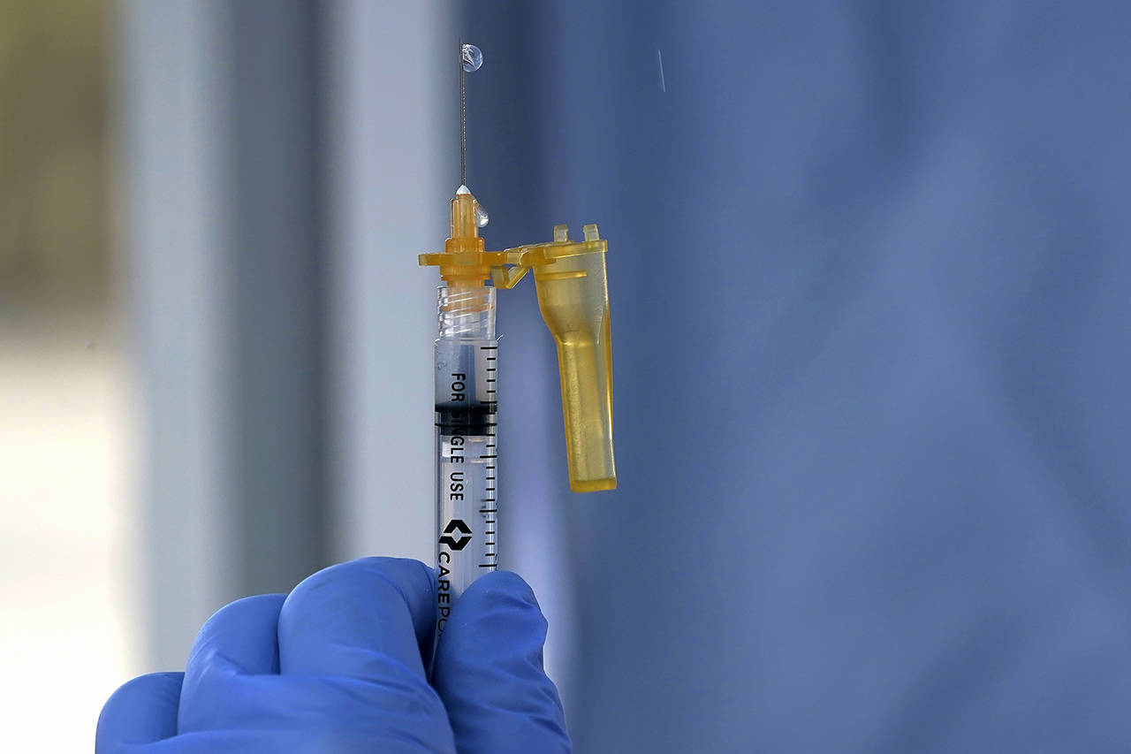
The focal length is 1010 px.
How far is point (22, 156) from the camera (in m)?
0.19
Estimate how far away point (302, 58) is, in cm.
19.4
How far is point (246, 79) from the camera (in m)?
0.19
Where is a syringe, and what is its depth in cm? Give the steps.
Position in the image: (479, 375)
Endpoints: (438, 633), (479, 53)
Span in pixels = √((479 − 438)² + (633 − 53)²) = 581 px
Physical span ≈ 9.5 cm
Depth = focal length × physical span / span in pixels = 1010 × 9.5 / 581 = 16.5 cm
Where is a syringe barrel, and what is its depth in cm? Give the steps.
Position in the image: (466, 439)
Endpoints: (439, 633), (469, 286)
Span in pixels = √((469 − 439)² + (633 − 286)²) = 348 px
Physical span ≈ 5.7 cm
Depth = focal length × physical span / span in pixels = 1010 × 5.7 / 348 = 16.5 cm
